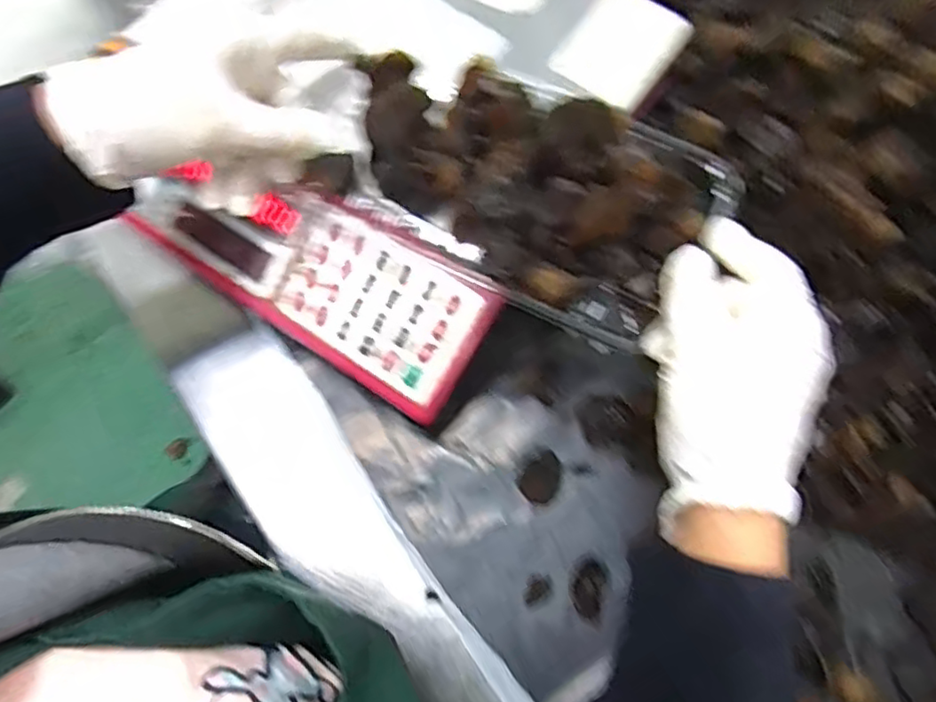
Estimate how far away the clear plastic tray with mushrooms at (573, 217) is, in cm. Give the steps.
Endpoints: (356, 65), (701, 225)
True span ≈ 20.7 cm
Span in pixels = √((701 - 356)² + (225 - 65)²) = 380 px
Focal length ≈ 640 px
Distance from the camera = focal length · true span / span in pixels = 640 · 20.7 / 380 = 34.9 cm
